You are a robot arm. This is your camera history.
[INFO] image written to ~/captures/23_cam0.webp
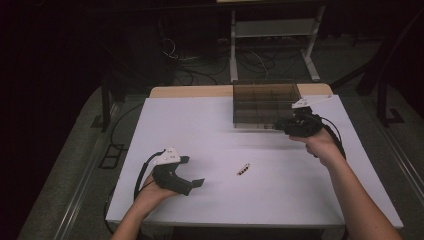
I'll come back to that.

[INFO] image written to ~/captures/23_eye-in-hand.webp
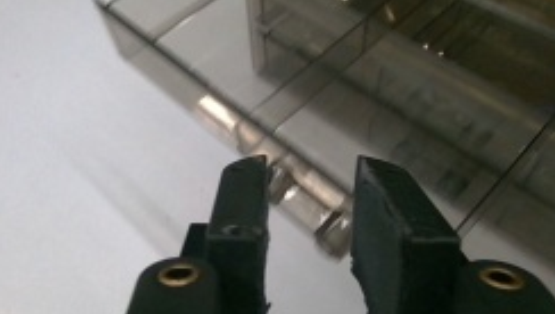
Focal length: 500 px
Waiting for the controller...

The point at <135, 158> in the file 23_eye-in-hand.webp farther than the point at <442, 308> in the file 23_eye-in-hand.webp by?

18 cm

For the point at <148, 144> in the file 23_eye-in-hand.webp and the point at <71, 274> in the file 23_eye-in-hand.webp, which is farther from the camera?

The point at <148, 144> in the file 23_eye-in-hand.webp

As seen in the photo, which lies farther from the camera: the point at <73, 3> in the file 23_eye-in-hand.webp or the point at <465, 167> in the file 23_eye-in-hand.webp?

The point at <73, 3> in the file 23_eye-in-hand.webp

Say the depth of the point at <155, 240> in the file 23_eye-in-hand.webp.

23 cm

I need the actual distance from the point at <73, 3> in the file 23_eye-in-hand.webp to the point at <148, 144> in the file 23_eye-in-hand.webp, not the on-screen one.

15 cm

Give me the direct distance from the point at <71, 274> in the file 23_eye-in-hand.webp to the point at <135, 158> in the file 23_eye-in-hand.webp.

7 cm

